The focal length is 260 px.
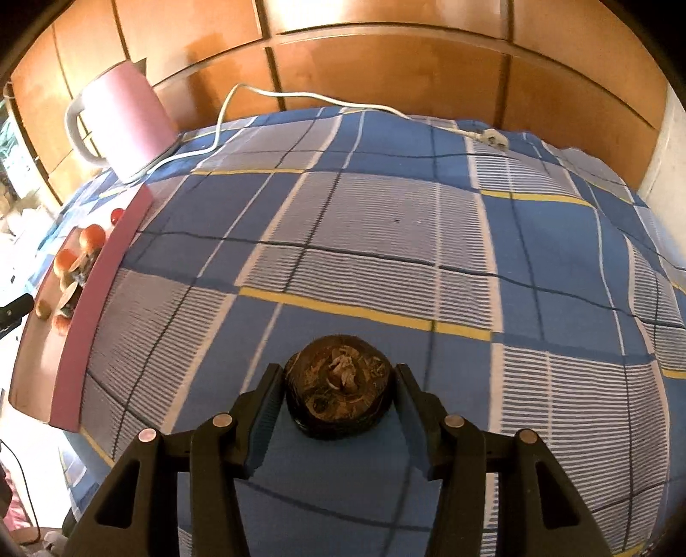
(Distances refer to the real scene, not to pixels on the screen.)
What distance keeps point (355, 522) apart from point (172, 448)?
85 mm

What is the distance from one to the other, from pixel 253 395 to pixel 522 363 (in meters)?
0.14

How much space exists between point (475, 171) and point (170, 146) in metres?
0.50

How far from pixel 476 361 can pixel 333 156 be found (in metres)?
0.25

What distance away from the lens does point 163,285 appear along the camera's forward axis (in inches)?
7.22

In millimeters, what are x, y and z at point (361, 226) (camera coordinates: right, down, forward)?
(18, -56, 197)

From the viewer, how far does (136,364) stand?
5.60 inches

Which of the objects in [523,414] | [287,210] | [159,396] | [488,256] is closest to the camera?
[523,414]

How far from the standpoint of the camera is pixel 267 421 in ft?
0.28

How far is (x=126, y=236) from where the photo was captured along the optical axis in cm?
21.5

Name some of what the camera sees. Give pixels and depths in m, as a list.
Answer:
- dark round fruit (338,385): 0.097 m

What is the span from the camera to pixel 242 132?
35.2 centimetres

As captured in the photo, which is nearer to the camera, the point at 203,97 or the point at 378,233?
the point at 378,233

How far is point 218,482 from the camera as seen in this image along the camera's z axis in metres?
0.05

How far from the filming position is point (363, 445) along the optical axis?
11.2cm

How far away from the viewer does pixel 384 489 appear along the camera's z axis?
0.10 m

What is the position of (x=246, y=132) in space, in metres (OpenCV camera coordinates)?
(-0.148, -0.274, 0.351)
